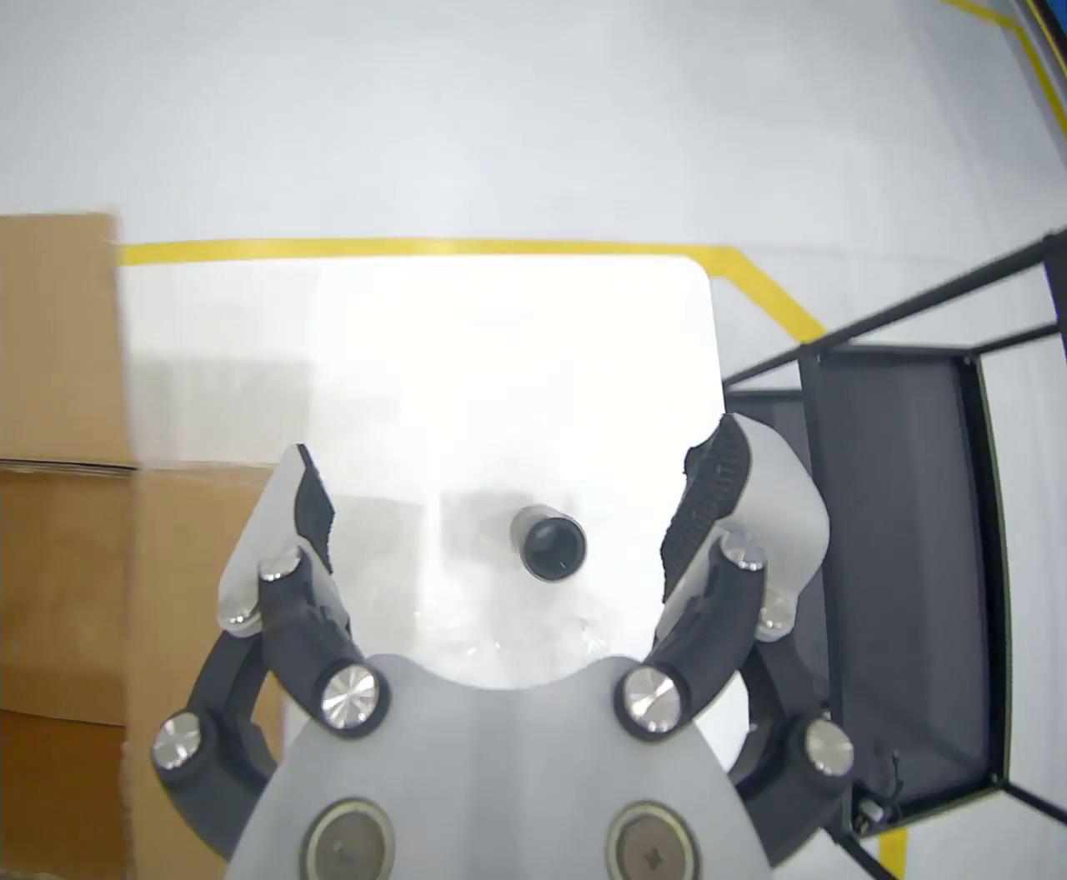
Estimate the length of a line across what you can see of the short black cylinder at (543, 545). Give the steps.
Physical size ≈ 5.1 cm
Opposite edges: (523, 565), (571, 518)
Size in pixels = √((571 − 523)² + (565 − 518)²) = 67 px
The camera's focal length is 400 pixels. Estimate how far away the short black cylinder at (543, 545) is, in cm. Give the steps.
Distance = focal length × physical size ÷ size in pixels = 400 × 5.1 ÷ 67 = 30.4 cm
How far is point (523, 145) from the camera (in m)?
1.117
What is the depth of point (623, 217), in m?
1.117
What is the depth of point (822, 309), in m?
1.136
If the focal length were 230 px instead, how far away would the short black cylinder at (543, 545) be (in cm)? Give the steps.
Distance = focal length × physical size ÷ size in pixels = 230 × 5.1 ÷ 67 = 17.5 cm
